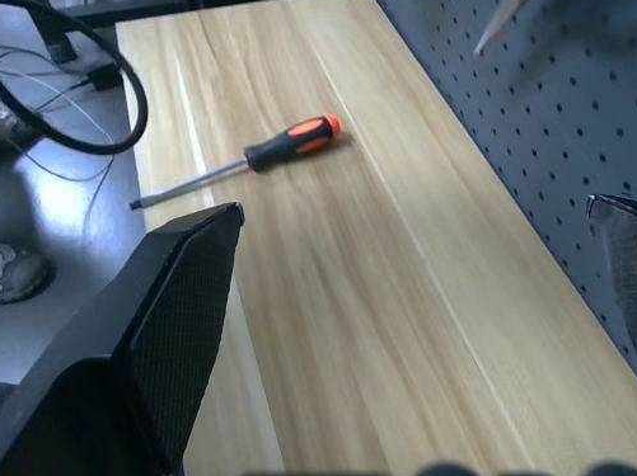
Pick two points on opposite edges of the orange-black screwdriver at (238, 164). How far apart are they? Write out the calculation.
True span ≈ 17.6 cm
Edge pixels: (140, 207), (339, 122)
Span in the image = √((339 − 140)² + (207 − 122)²) = 216 px
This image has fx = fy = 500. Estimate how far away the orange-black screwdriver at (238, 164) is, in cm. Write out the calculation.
Distance = focal length × true span / span in the image = 500 × 17.6 / 216 = 40.7 cm
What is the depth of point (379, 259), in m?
0.38
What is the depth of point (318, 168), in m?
0.43
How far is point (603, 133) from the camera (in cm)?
31.1
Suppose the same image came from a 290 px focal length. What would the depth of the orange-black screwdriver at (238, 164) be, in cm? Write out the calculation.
Distance = focal length × true span / span in the image = 290 × 17.6 / 216 = 23.6 cm
